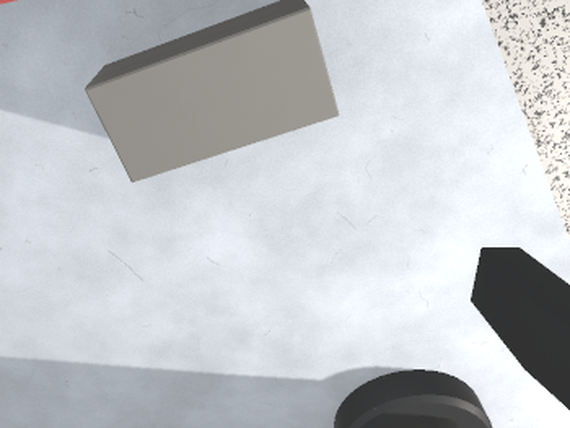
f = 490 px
1. How far past the fingertips, in the pointing direction, is the block, in centimetres?
Measured along the approach axis, the fingertips are short of the block by 9.1 cm.
2. How far past the fingertips, in the pointing direction, is the surface at (67, 311), in centimetres?
Measured along the approach axis, the fingertips are short of the surface at (67, 311) by 14.0 cm.
3. How far past the fingertips, in the pointing direction, is the surface at (274, 91), in centimetres?
Measured along the approach axis, the fingertips are short of the surface at (274, 91) by 9.1 cm.
